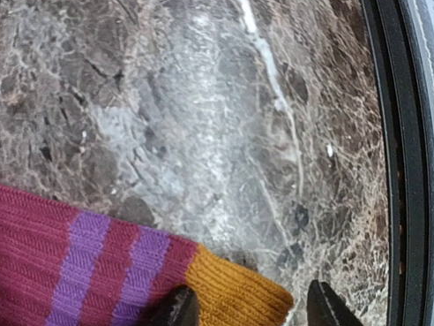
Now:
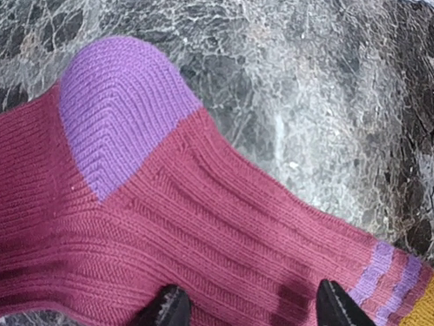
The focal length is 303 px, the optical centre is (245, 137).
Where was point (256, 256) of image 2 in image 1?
out of view
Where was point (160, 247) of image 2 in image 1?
out of view
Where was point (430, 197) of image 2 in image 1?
[132, 164]
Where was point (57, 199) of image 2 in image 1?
out of view
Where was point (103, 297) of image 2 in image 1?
out of view
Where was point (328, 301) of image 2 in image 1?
on the gripper
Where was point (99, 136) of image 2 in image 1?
out of view
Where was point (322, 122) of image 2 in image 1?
out of view
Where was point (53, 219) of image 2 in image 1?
out of view
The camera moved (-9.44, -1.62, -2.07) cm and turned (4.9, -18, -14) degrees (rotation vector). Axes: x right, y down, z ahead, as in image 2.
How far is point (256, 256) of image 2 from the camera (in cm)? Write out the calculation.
Match in image 1: out of view, so can't triangulate
Estimated depth ≈ 9.4 cm
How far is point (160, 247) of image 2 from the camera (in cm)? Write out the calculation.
Match in image 1: out of view, so can't triangulate
Estimated depth ≈ 8.7 cm
